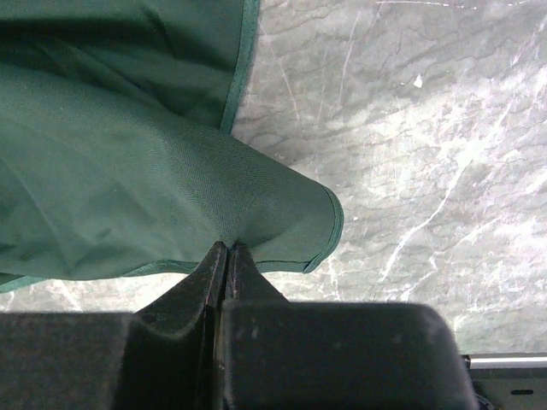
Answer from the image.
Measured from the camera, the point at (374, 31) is 193mm away.
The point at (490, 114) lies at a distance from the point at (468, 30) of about 47mm.
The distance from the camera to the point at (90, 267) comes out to 263mm.
